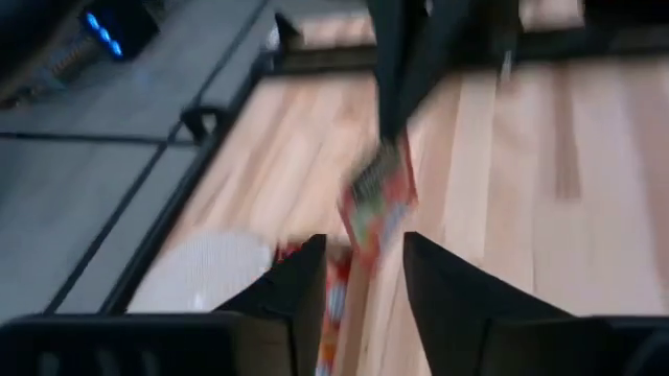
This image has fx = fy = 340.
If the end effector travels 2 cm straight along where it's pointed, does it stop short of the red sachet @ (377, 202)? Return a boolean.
True
